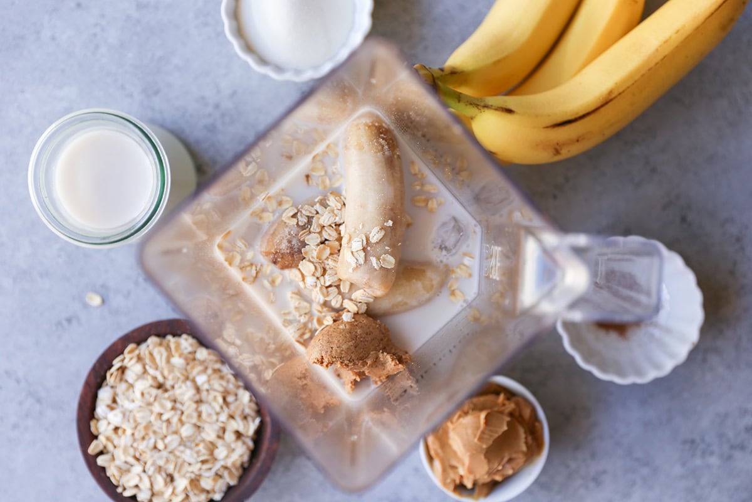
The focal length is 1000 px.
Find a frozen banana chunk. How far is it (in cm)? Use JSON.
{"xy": [371, 206], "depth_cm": 49.6}
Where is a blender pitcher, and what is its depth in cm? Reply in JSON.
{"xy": [431, 332], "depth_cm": 52.2}
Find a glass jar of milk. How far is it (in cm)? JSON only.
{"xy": [99, 178], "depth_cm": 61.3}
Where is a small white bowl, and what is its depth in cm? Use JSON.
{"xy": [643, 338], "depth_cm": 63.9}
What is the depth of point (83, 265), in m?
0.665
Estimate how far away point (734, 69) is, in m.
0.647
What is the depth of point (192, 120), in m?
0.655
